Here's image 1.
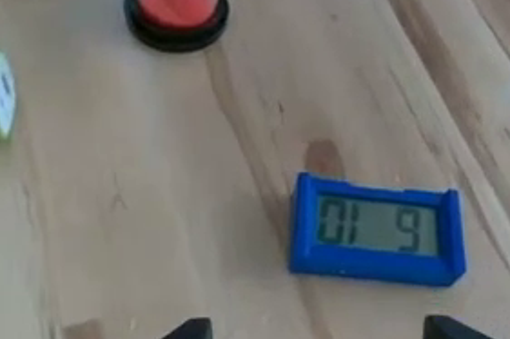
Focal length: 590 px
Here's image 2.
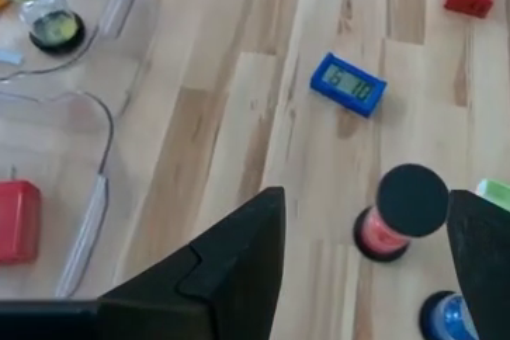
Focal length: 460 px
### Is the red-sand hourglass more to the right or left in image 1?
left

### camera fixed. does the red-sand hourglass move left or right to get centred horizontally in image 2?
left

